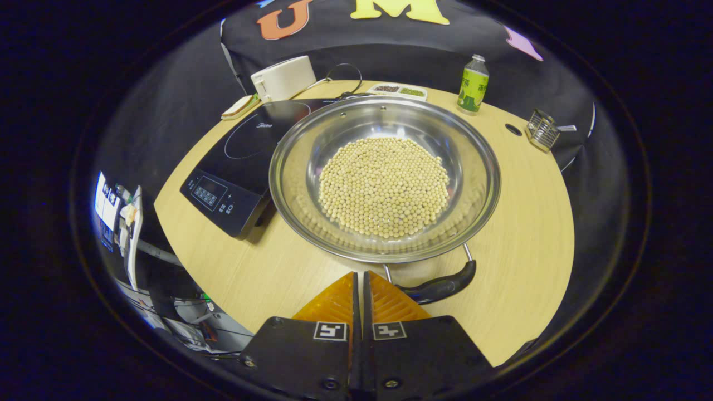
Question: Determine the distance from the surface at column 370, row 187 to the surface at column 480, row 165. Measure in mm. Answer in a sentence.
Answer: I get 150 mm.

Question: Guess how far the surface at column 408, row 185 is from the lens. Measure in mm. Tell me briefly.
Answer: About 234 mm.

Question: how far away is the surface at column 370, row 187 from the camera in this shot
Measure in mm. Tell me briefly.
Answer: 238 mm or so.

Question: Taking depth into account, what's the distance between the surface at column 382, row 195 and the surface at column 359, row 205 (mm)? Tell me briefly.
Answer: Roughly 35 mm.

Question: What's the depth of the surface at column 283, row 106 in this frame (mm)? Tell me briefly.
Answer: Somewhere near 334 mm.

